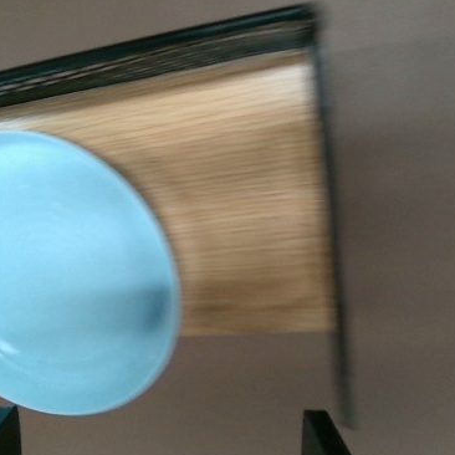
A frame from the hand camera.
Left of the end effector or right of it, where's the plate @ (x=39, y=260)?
Left.
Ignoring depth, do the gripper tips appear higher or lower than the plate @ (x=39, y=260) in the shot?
The gripper tips are lower in the shot.
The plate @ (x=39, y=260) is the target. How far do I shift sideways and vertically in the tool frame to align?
It's 9.2 cm left and 3.3 cm up.
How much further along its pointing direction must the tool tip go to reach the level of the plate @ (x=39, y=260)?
That'd be 15.6 cm.
